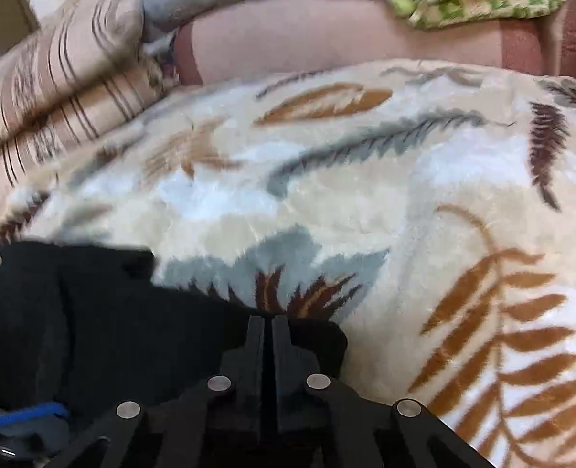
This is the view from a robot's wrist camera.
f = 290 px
estimated 3D distance, the point at (x=281, y=270) to the point at (x=481, y=322):
11 centimetres.
d(the point at (x=238, y=117), the point at (x=340, y=374)):
31 centimetres.
excess range of the point at (x=481, y=322) relative to the point at (x=196, y=394):
3 centimetres.
camera depth of the point at (x=223, y=383):
8 centimetres.
the point at (x=440, y=282) → the point at (x=223, y=383) length:
10 centimetres.
depth reading for the point at (x=440, y=282):
11 centimetres.
closer one (the point at (x=281, y=270), the point at (x=340, y=374)):
The point at (x=340, y=374).
the point at (x=238, y=117) distance from lens:
34 centimetres.
